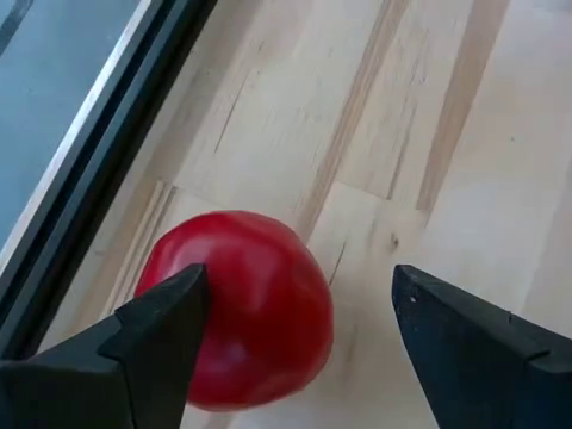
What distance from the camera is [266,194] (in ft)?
0.550

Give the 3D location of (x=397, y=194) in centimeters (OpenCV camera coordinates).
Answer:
(4.6, -0.8, 16.1)

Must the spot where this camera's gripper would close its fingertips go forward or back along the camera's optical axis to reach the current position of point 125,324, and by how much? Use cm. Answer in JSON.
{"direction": "back", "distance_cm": 4.2}

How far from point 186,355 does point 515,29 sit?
185mm

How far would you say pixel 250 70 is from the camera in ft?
0.596

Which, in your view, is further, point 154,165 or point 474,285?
point 154,165

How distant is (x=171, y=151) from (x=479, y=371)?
0.150 m

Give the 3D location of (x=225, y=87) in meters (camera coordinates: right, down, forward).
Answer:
(-0.029, -0.060, 0.181)

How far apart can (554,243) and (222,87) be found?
15.3cm

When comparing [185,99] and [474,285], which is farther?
[185,99]

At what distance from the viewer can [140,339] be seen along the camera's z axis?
6.3cm

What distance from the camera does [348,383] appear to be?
0.483ft

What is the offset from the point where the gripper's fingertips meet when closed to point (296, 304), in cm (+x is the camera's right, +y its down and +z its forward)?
(-0.2, 0.6, 0.4)

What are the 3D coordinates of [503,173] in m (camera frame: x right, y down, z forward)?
(0.087, -0.016, 0.157)

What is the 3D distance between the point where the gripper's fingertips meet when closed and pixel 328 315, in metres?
0.021

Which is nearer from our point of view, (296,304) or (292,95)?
(296,304)

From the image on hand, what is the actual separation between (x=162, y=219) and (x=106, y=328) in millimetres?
109

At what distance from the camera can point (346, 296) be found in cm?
15.4

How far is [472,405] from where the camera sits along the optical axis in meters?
0.074

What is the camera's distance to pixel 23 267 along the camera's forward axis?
0.156 metres

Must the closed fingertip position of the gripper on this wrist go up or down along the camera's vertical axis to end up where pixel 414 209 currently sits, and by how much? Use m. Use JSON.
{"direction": "up", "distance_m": 0.022}

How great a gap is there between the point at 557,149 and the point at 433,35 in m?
0.071

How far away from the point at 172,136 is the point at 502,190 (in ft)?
0.471

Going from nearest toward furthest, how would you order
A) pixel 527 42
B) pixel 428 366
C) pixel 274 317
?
pixel 428 366, pixel 274 317, pixel 527 42

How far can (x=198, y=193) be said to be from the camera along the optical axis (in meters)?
0.172

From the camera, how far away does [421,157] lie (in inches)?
6.41

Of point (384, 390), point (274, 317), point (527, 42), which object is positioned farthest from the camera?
point (527, 42)
